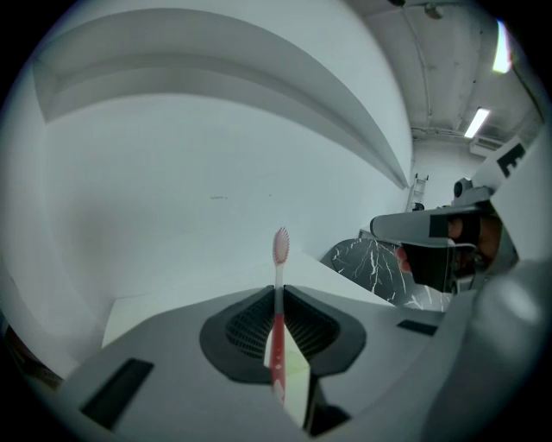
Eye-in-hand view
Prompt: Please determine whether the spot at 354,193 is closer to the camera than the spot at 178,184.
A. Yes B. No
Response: B. No

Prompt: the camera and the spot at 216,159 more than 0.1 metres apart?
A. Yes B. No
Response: A. Yes

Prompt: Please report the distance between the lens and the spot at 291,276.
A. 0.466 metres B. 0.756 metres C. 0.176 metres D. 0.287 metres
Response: A. 0.466 metres

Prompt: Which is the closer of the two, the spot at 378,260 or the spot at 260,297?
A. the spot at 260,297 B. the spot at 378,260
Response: A. the spot at 260,297

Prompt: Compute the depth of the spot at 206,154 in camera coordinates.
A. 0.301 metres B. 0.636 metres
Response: A. 0.301 metres

